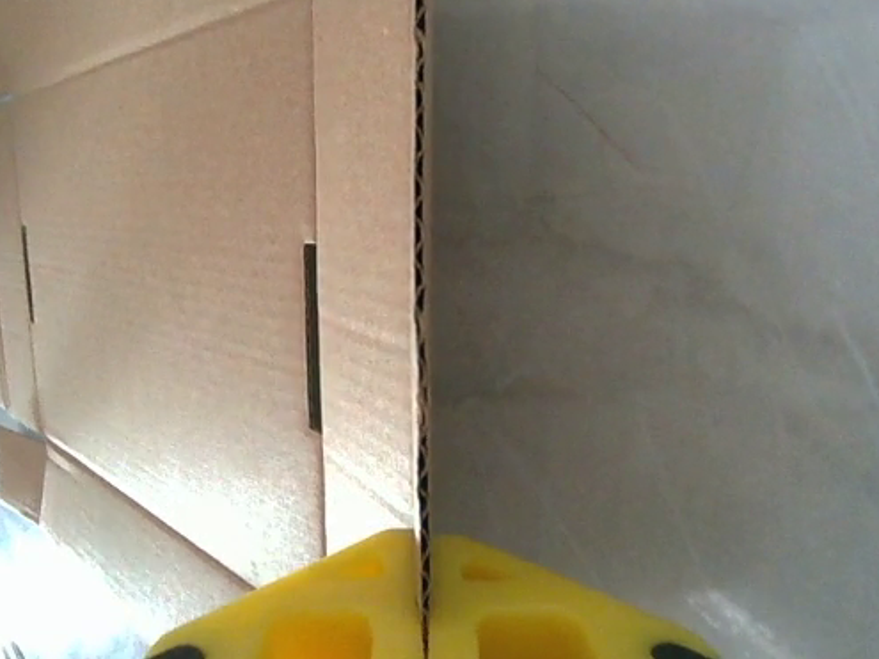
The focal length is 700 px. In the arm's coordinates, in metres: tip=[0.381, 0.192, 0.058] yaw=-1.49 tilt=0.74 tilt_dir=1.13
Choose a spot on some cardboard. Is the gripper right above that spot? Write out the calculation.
Cardboard: at (203, 45)
Spot straight below the gripper: (578, 476)
Gap right in the picture ≈ -0.098 m
Gap up in the picture ≈ 0.092 m
Picture right, in the arm's axes = (cos(yaw), sin(yaw)) = (cos(-1.49), sin(-1.49)) = (0.081, -0.997)
Picture up, in the arm's axes = (-sin(yaw), cos(yaw)) = (0.997, 0.081)
Move = gap right × picture right + gap up × picture up = -0.098 × (0.081, -0.997) + 0.092 × (0.997, 0.081) = (0.084, 0.105) m
Goal = tip + move = (0.381, 0.192) + (0.084, 0.105) = (0.465, 0.297) m
Length of the move = √(0.084² + 0.105²) = 0.134 m
Lined up (within 0.02 m)? 0.134 ≥ 0.02, so no
